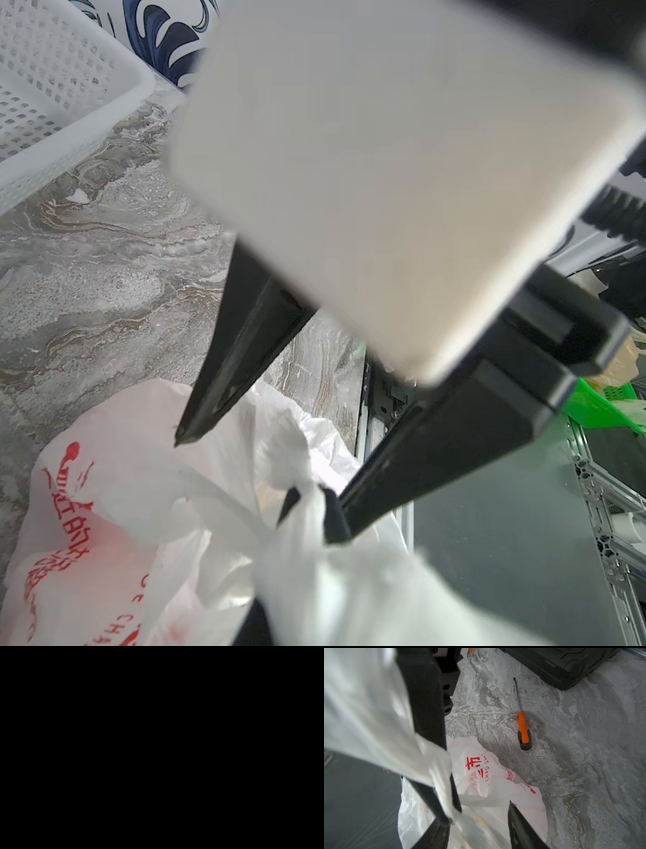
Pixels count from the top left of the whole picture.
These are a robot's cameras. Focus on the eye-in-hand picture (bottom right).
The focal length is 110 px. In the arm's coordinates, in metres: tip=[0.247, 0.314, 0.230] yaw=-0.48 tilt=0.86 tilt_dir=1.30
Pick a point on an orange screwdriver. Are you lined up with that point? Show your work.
Orange screwdriver: at (523, 729)
Going straight down, the gripper lands at: (500, 799)
Gap right in the image ≈ 0.074 m
Gap up in the image ≈ 0.163 m
Image right, in the arm's axes = (cos(yaw), sin(yaw)) = (cos(-0.48), sin(-0.48)) = (0.887, -0.462)
Image up, in the arm's axes = (-sin(yaw), cos(yaw)) = (0.462, 0.887)
Move = gap right × image right + gap up × image up = 0.074 × (0.887, -0.462) + 0.163 × (0.462, 0.887) = (0.141, 0.110) m
New position = tip + move = (0.247, 0.314) + (0.141, 0.110) = (0.388, 0.424) m
Distance to move = √(0.141² + 0.110²) = 0.179 m
Lined up (within 0.02 m)? 0.179 ≥ 0.02, so no
